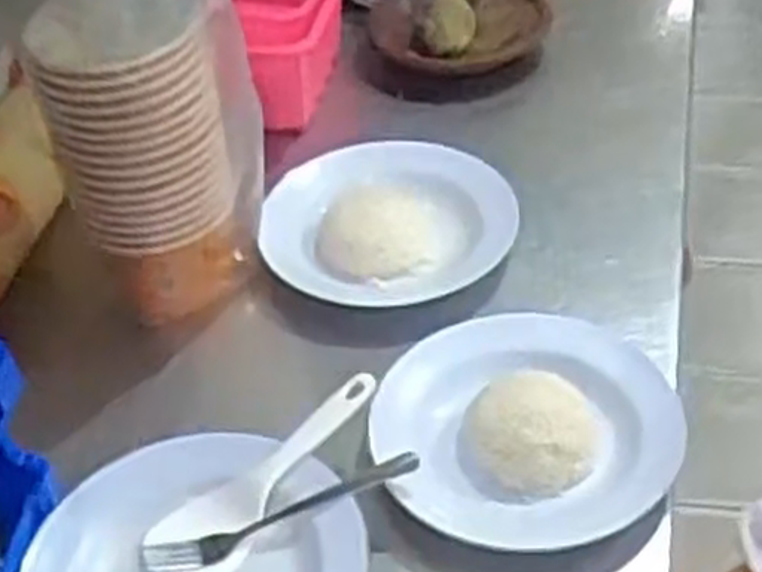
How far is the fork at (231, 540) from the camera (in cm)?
81.2
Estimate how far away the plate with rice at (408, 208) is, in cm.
103.7
